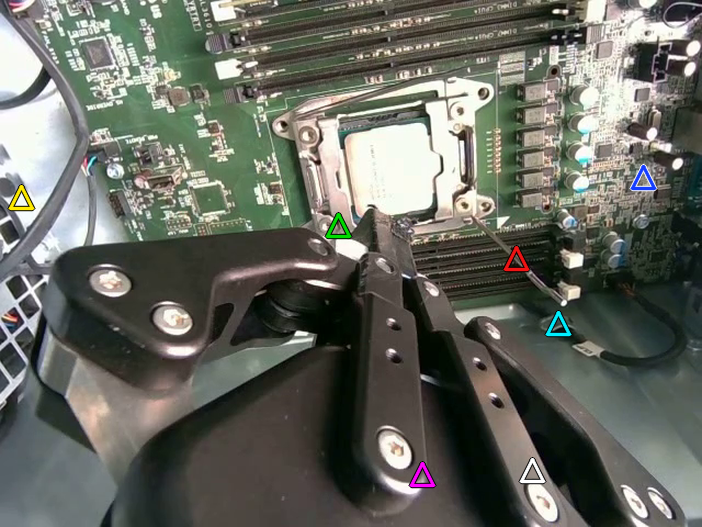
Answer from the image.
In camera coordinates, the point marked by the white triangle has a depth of 6.9 cm.
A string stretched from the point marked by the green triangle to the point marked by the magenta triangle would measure 16.9 cm.
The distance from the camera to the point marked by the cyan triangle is 23.1 cm.
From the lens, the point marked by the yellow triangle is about 23.4 cm away.
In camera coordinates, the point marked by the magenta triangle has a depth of 6.2 cm.
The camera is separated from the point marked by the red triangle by 23.4 cm.
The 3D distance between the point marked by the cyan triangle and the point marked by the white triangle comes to 18.2 cm.
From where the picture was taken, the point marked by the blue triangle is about 21.7 cm away.
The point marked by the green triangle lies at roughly 22.3 cm from the camera.
